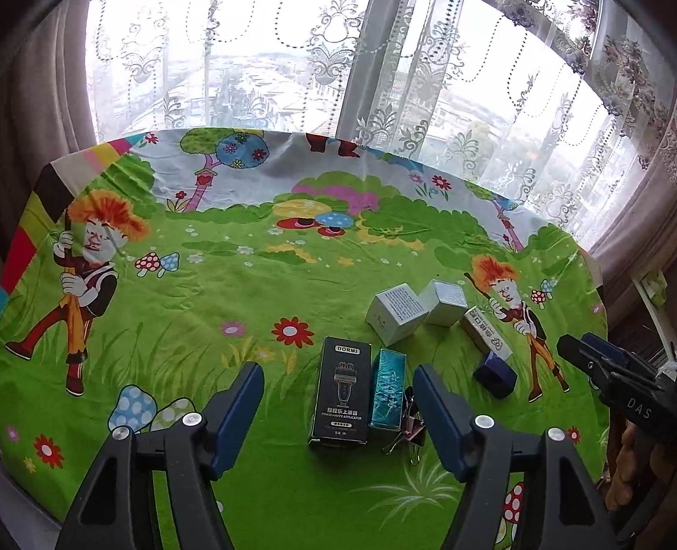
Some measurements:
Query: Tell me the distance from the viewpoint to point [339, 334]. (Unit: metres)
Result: 0.261
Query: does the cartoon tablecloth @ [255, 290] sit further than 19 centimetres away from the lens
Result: Yep.
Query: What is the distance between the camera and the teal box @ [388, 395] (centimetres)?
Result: 19.3
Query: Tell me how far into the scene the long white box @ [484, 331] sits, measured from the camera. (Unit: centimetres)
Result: 28.2
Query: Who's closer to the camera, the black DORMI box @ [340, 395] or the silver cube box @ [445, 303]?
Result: black DORMI box
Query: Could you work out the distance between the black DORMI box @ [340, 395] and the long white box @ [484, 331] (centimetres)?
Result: 20.2
